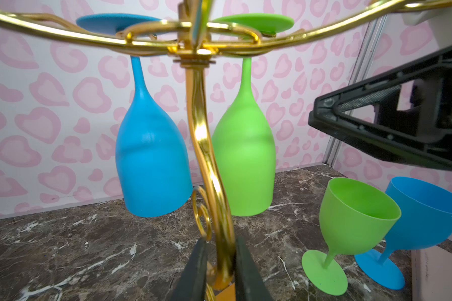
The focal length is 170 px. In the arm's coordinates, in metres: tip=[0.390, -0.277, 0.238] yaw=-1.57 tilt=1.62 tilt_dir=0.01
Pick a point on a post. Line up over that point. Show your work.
Post: pixel (200, 130)
Going straight down, the gripper lands at: (217, 247)
Error right in the picture ≈ -0.012 m
Error up in the picture ≈ 0.015 m
Picture right, in the arm's axes = (cos(yaw), sin(yaw)) = (cos(-1.57), sin(-1.57)) = (0.001, -1.000)
Picture up, in the arm's axes = (-sin(yaw), cos(yaw)) = (1.000, 0.001)
Move = error right * picture right + error up * picture up = -0.012 * (0.001, -1.000) + 0.015 * (1.000, 0.001) = (0.015, 0.012) m
New position = tip + move = (0.390, -0.277) + (0.015, 0.012) = (0.405, -0.265) m
Distance to move = sqrt(0.015^2 + 0.012^2) = 0.019 m
Already lined up (within 0.02 m)? 0.019 < 0.02, so yes
